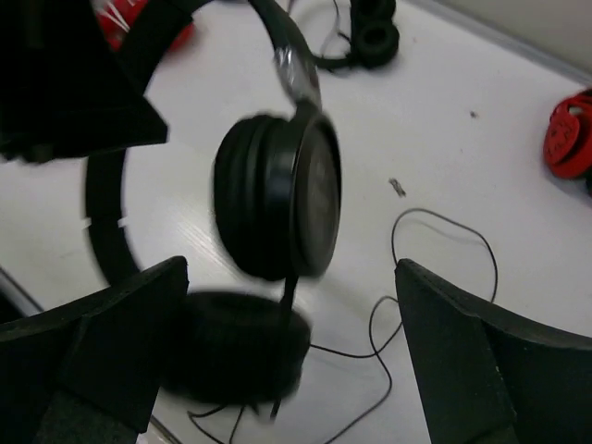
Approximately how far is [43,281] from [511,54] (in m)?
0.738

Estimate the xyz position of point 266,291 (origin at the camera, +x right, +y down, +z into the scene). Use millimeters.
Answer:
(-44, 85, 427)

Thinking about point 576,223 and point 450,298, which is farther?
point 576,223

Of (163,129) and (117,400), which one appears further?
(163,129)

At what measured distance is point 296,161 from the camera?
11.5cm

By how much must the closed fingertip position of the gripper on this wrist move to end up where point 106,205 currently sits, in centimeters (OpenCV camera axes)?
(-10.8, -2.7, 6.0)

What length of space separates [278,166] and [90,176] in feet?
0.476

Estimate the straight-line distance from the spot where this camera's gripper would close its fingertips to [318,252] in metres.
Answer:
0.016

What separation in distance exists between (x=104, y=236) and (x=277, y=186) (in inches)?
5.53

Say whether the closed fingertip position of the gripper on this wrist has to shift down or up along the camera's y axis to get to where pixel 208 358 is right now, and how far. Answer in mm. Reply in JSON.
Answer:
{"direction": "down", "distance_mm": 28}

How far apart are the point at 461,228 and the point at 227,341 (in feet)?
1.319

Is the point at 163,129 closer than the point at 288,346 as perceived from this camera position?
No

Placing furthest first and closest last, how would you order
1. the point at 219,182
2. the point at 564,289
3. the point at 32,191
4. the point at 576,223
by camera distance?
the point at 32,191
the point at 576,223
the point at 564,289
the point at 219,182

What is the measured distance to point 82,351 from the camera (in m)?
0.080

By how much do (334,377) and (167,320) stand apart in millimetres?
309

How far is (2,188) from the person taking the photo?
0.490 metres

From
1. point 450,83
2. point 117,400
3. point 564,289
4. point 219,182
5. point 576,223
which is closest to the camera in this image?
point 117,400

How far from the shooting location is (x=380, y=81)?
547mm

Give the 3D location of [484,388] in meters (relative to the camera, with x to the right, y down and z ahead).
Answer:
(0.038, 0.036, 0.076)

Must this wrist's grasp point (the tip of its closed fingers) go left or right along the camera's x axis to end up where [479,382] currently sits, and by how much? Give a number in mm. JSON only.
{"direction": "right", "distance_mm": 44}

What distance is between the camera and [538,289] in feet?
1.395

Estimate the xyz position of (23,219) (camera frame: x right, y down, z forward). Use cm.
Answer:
(-36.9, 0.0, 47.1)

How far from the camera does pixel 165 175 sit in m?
0.493

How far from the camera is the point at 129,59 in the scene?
19.5cm

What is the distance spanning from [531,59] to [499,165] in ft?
0.702

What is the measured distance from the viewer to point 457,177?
48.3 cm

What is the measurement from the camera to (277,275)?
0.123m
